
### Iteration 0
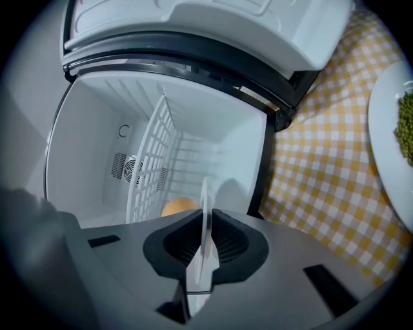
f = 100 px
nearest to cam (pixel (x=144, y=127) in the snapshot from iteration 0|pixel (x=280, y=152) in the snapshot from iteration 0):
pixel (x=280, y=152) in the snapshot from iteration 0

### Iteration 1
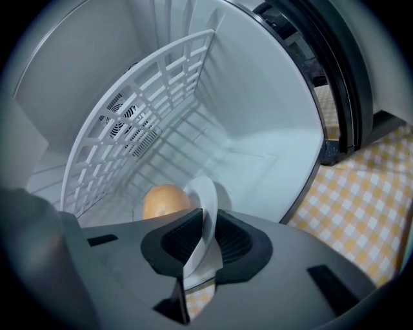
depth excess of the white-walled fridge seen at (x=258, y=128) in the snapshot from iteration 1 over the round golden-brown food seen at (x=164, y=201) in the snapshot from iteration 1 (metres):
0.049
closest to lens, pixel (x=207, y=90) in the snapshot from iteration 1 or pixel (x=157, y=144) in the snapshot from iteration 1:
pixel (x=207, y=90) in the snapshot from iteration 1
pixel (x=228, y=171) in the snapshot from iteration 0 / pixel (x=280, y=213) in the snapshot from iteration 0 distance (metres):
0.134
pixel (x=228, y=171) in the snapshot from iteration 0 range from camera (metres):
0.222
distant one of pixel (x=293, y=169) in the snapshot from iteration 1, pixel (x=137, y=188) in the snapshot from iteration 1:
pixel (x=137, y=188) in the snapshot from iteration 1
